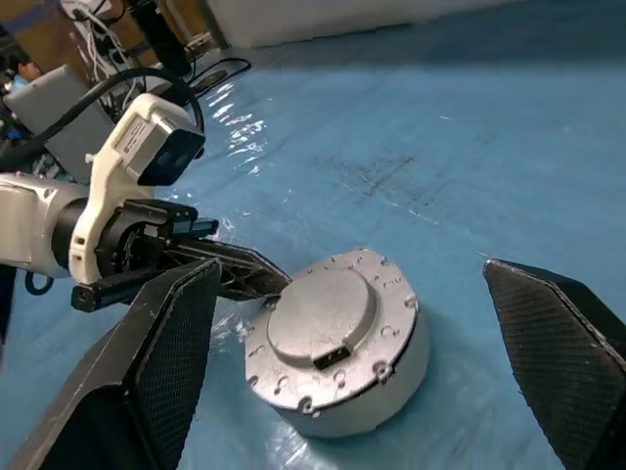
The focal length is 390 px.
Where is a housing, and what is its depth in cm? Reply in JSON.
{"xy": [337, 339], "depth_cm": 16.4}
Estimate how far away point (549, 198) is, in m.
0.243
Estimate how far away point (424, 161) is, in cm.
32.5
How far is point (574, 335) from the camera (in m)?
0.068
